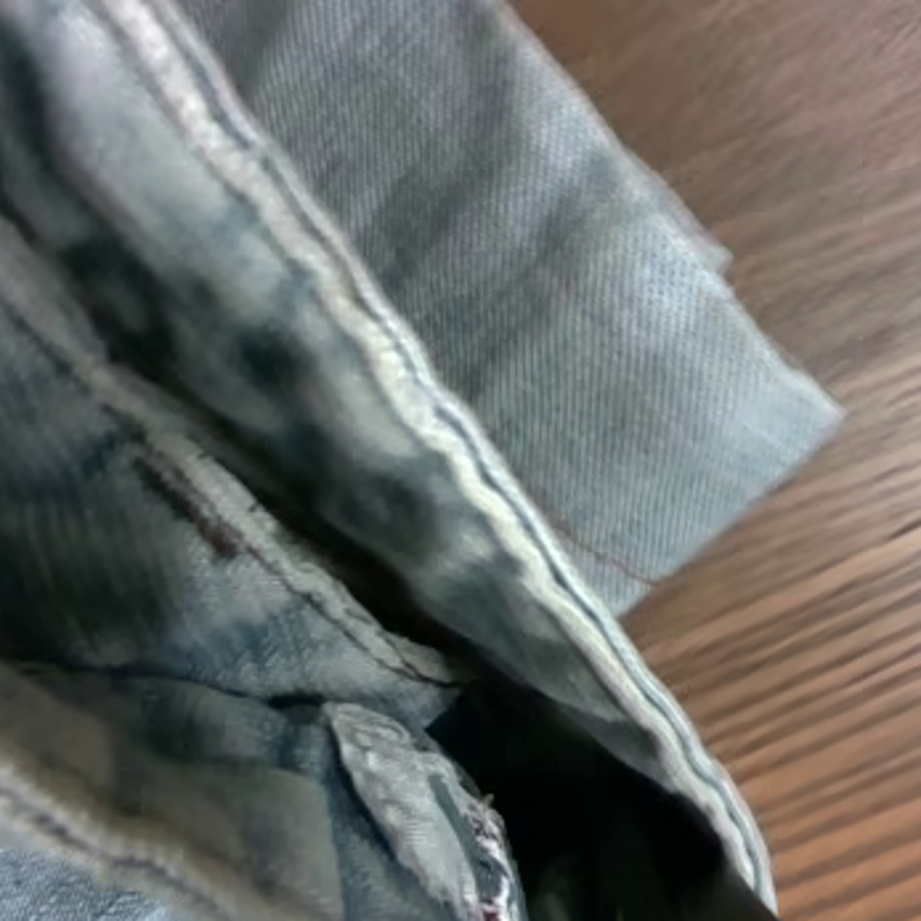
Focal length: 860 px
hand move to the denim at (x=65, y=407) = Left: 5.4 centimetres; up: 3.6 centimetres; forward: 2.5 centimetres.
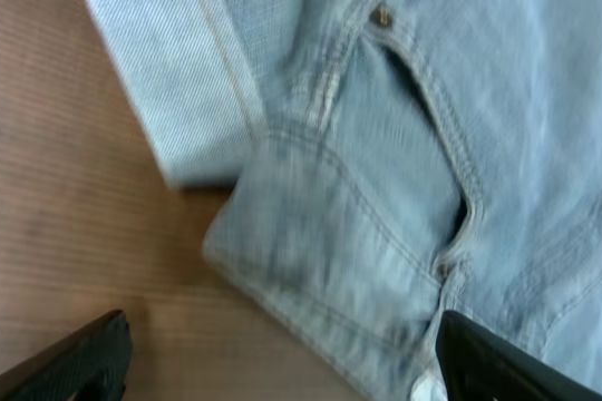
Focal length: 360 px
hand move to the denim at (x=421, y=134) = Right: 6.2 centimetres; up: 2.7 centimetres; forward: 9.0 centimetres.
